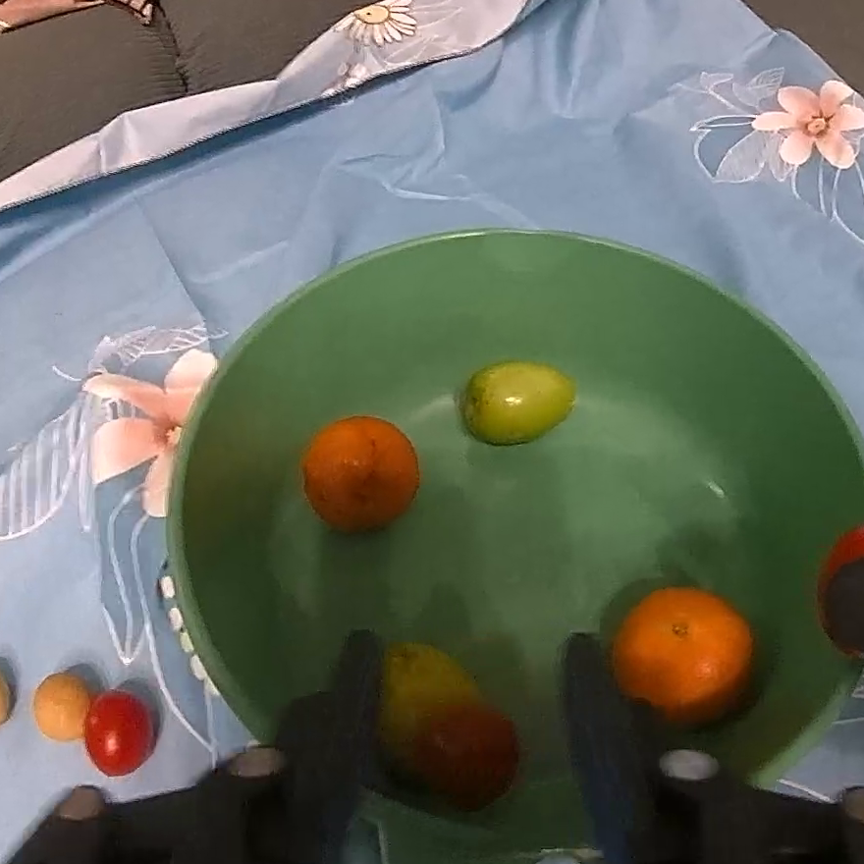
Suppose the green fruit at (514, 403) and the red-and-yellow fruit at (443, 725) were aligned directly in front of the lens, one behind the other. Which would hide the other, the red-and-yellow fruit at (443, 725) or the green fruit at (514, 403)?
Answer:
the red-and-yellow fruit
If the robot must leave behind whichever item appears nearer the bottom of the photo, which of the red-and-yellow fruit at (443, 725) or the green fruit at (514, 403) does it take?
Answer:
the green fruit
